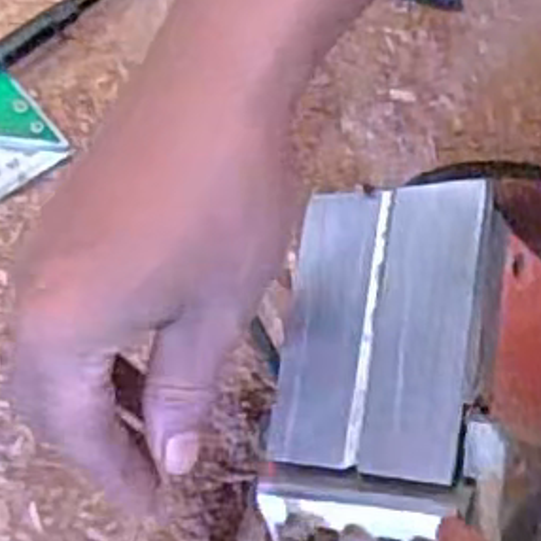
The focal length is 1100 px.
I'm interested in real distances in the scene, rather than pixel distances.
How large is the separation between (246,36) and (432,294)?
0.350ft

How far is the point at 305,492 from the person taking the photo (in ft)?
1.208

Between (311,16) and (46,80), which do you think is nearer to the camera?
(311,16)

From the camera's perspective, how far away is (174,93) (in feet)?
0.964

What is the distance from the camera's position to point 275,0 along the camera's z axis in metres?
0.287

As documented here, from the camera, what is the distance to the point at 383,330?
1.173ft

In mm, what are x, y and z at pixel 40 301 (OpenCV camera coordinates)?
(-64, 9, 306)

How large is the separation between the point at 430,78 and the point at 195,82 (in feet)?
1.020

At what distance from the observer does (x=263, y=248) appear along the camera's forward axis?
314mm

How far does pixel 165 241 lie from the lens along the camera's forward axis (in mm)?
304

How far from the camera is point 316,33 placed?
293 millimetres

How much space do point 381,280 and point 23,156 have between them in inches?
9.17

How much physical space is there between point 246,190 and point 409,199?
76 millimetres

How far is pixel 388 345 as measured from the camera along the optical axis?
0.354 m

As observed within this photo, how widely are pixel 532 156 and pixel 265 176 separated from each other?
0.291m

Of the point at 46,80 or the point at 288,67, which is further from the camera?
the point at 46,80

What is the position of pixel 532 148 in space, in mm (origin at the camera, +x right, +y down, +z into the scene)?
(134, -63, 567)

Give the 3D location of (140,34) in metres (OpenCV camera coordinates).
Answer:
(-0.070, -0.127, 0.587)

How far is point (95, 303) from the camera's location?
303 mm

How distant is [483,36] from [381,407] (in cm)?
30.8
